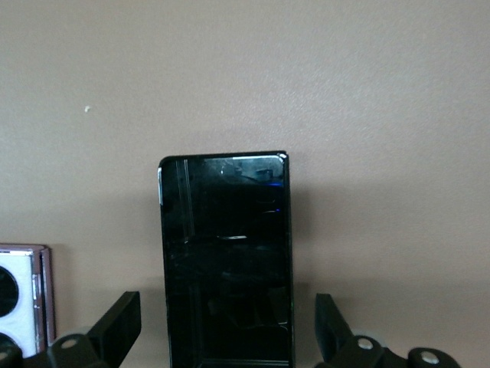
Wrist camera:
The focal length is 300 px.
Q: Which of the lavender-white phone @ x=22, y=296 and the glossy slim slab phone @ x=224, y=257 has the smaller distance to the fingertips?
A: The glossy slim slab phone.
